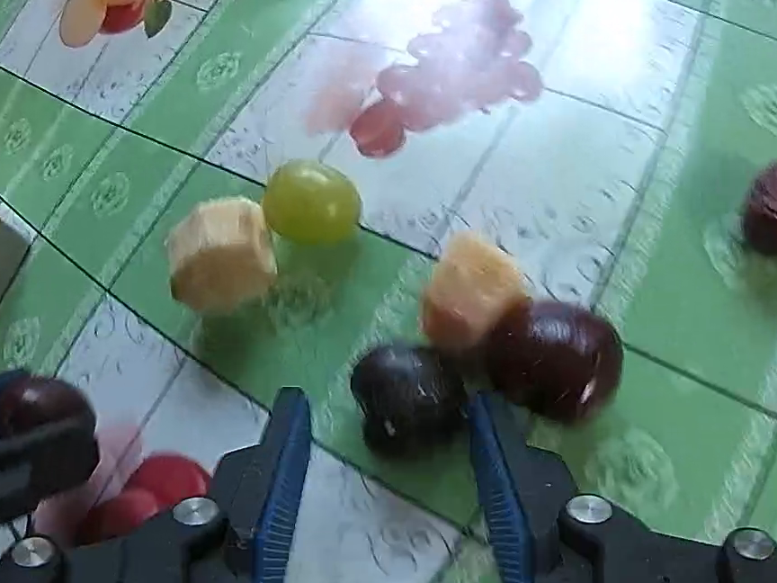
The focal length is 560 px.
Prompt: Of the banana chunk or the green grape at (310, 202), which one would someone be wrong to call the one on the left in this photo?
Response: The banana chunk.

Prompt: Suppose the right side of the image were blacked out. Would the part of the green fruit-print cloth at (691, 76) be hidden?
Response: Yes.

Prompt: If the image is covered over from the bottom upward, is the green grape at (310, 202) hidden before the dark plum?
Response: No.

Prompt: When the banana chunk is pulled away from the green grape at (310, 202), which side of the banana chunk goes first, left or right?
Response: Right.

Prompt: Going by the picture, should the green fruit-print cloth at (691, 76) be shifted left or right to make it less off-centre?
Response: Left.

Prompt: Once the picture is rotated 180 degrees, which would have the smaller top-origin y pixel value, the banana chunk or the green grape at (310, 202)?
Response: The banana chunk.

